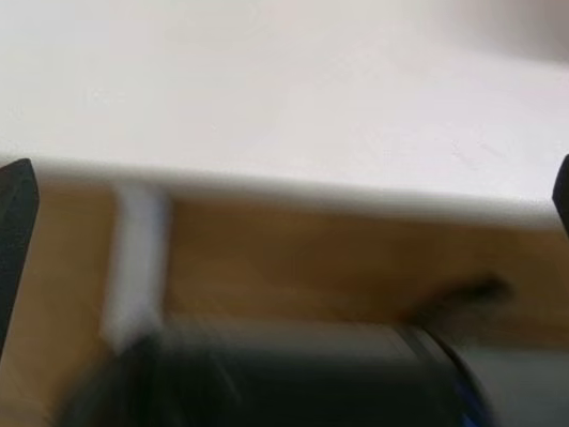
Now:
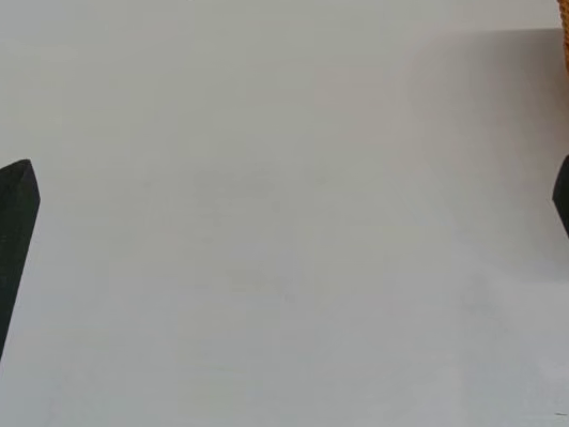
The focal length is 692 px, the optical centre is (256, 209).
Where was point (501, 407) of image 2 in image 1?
[419, 148]
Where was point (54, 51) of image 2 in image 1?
out of view
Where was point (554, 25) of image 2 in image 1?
out of view
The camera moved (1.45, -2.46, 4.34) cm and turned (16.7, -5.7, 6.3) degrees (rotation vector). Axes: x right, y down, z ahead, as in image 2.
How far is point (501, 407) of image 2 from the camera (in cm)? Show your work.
Match in image 1: (419, 148)
Lens distortion: small
Corrected for the turn = (419, 148) rotated by (-16.7, 5.7, -6.3) degrees = (500, 330)
Parallax in y = 330 - 407 = -77 px
Pixels from centre = 330 - 209 = 121 px
Depth = (focal length * move down - pixels from centre * move ahead) / parallax = (692 * (-2.46) - 121 * 4.34) / (-77) = (-1702.32 - 525.14) / (-77) = -2227.46 / (-77) = 28.9 cm
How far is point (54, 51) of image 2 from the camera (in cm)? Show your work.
Match in image 1: out of view, so can't triangulate
Depth: about 47.6 cm
